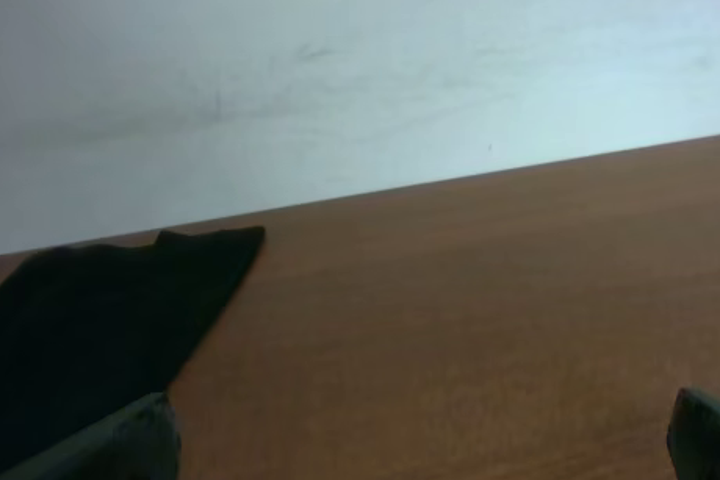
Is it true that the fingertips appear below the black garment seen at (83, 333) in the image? Yes.
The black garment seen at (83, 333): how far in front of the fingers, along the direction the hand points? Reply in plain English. The remaining forward travel before the fingers are even with the black garment seen at (83, 333) is 27.8 cm.
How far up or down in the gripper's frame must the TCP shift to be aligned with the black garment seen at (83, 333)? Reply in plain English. The TCP, moving up or down in the gripper frame to center on the black garment seen at (83, 333), needs to go 19.0 cm down.
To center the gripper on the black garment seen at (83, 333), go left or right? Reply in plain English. The lateral correction needed for the black garment seen at (83, 333) is to the left.
